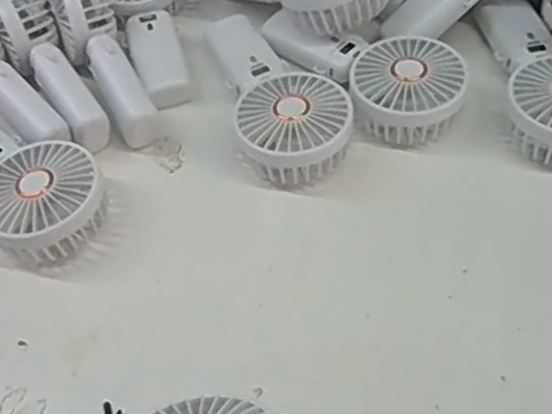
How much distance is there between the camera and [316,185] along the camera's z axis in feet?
1.731

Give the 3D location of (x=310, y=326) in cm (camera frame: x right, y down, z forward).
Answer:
(2.2, 7.8, 46.5)

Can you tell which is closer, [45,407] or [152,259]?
[45,407]

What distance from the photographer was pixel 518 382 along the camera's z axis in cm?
43.8

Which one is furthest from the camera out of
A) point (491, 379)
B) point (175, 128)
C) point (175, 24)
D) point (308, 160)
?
point (175, 24)

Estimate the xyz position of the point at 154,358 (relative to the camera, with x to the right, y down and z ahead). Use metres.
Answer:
(-0.078, 0.097, 0.456)

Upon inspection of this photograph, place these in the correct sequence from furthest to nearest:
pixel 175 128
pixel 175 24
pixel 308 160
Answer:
1. pixel 175 24
2. pixel 175 128
3. pixel 308 160

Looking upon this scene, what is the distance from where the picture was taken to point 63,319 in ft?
1.568

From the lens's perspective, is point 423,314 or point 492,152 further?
point 492,152

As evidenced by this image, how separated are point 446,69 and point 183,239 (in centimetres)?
23.3

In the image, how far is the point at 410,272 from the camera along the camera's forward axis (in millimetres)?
482

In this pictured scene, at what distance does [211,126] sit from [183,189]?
0.060 meters

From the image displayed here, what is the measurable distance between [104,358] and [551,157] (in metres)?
0.343

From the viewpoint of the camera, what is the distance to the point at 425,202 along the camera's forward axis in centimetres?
51.4

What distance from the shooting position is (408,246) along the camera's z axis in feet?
1.620

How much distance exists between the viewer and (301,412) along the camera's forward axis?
0.433m

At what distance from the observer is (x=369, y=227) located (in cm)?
50.6

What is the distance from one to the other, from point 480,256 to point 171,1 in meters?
0.350

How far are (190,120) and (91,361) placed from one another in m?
0.209

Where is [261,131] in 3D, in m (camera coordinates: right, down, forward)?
(-0.011, -0.055, 0.512)

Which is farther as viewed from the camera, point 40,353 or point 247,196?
point 247,196

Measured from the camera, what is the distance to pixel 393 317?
464 millimetres

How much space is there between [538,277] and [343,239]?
131mm
